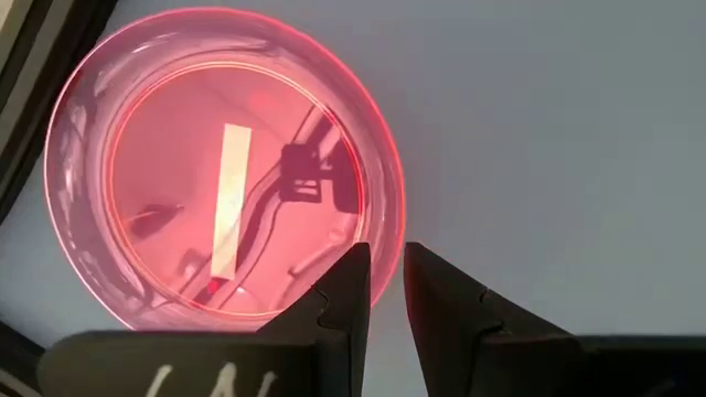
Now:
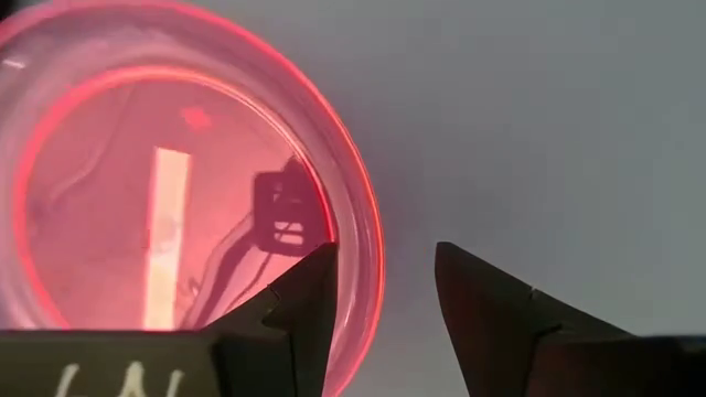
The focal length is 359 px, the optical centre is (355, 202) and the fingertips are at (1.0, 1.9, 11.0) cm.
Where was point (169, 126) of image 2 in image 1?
[235, 105]
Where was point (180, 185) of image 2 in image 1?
[243, 155]
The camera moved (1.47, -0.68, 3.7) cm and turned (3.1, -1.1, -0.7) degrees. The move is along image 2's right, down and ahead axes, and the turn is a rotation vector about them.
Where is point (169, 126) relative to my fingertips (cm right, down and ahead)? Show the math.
Match in image 1: (235, 105)
Lens distortion: small
Without the rotation = (235, 105) rotated by (-3.1, 1.1, 0.7) degrees = (245, 125)
Parallax in x = 245 - 169 = 76 px
Pixels from centre = 245 - 355 = -110 px
Depth = (focal length * move right - pixels from centre * move ahead) / parallax = (359 * 1.47 - (-110) * 3.7) / 76 = (527.73 - (-407)) / 76 = 934.73 / 76 = 12.3 cm
Right of the camera = (x - centre x) * depth / focal length = (169 - 355) * 12.3 / 359 = -6.4 cm
Down from the camera = (y - centre y) * depth / focal length = (126 - 202) * 12.3 / 359 = -2.6 cm
Offset = (right, down, depth) - fingertips = (-6.4, -2.6, 12.3) - (1.0, 1.9, 11.0) = (-7.4, -4.5, 1.3) cm
Between the fingers? no
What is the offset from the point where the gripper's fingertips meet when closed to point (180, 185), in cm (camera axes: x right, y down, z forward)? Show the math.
Match in image 1: (243, 155)
Lens distortion: small
Without the rotation = (243, 155) rotated by (-3.1, 1.1, 0.7) degrees = (252, 174)
Parallax in x = 252 - 180 = 72 px
Pixels from centre = 252 - 355 = -103 px
Depth = (focal length * move right - pixels from centre * move ahead) / parallax = (359 * 1.47 - (-103) * 3.7) / 72 = (527.73 - (-381.1)) / 72 = 908.83 / 72 = 12.6 cm
Right of the camera = (x - centre x) * depth / focal length = (180 - 355) * 12.6 / 359 = -6.1 cm
Down from the camera = (y - centre y) * depth / focal length = (185 - 202) * 12.6 / 359 = -0.6 cm
Offset = (right, down, depth) - fingertips = (-6.1, -0.6, 12.6) - (1.0, 1.9, 11.0) = (-7.1, -2.5, 1.6) cm
Between the fingers? no
